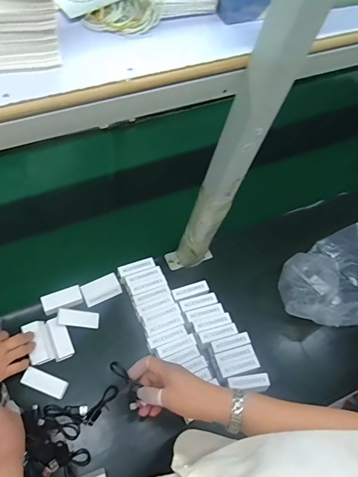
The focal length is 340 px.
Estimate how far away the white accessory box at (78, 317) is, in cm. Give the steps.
Opposite edges: (56, 316), (99, 321)
Real size ≈ 8.0 cm
Size in the image = √((99 - 56)² + (321 - 316)²) = 43 px
Distance from the camera = focal length · real size / size in the image = 340 · 8.0 / 43 = 63.3 cm
